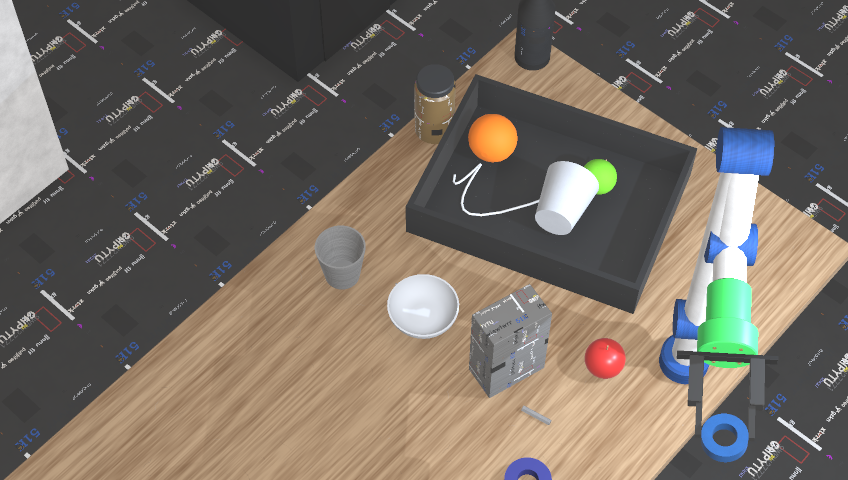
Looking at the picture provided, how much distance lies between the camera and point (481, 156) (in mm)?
2558

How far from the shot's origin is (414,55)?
12.799ft

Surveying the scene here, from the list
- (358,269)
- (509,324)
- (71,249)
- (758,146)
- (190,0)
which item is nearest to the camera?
(758,146)

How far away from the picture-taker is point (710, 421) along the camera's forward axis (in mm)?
1947

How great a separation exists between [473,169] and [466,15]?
4.831 feet

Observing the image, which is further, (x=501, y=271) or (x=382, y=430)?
(x=501, y=271)

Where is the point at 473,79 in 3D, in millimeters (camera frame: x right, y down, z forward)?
(85, -276, 2599)

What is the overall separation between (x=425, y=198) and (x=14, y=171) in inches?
55.02

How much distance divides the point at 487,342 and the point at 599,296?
28.5cm

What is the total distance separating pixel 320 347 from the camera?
240.0 centimetres

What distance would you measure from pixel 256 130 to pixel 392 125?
33.9 centimetres

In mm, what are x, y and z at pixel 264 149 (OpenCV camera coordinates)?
(-394, -224, 3738)

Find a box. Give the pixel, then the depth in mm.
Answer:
[509,340], 2225 mm

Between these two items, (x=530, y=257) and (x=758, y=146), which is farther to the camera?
(x=530, y=257)

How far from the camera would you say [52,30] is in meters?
3.944

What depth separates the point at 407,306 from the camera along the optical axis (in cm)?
243.7

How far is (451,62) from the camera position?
388.9cm

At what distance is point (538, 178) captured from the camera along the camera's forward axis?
8.446ft
